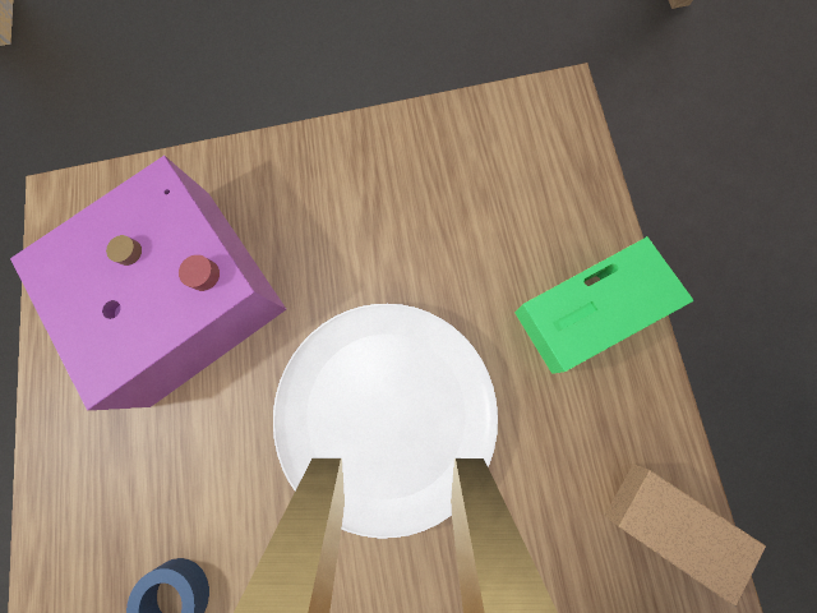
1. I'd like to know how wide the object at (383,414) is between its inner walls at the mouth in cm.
About 17.0 centimeters
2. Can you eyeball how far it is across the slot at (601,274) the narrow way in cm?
About 0.7 centimeters
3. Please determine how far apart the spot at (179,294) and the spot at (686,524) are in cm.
About 38.2 centimeters
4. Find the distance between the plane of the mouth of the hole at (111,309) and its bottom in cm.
About 1.1 centimeters
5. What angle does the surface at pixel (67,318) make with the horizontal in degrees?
About 0°
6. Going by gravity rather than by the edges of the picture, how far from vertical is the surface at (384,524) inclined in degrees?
About 63°
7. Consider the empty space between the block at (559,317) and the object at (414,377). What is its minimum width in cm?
About 4.5 centimeters
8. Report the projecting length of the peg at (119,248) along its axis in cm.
About 0.9 centimeters
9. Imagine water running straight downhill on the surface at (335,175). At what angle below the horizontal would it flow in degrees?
About 0°
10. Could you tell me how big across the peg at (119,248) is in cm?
About 2.0 centimeters
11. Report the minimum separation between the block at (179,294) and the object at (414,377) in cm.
About 3.6 centimeters
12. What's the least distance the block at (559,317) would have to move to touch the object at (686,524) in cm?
About 8.4 centimeters
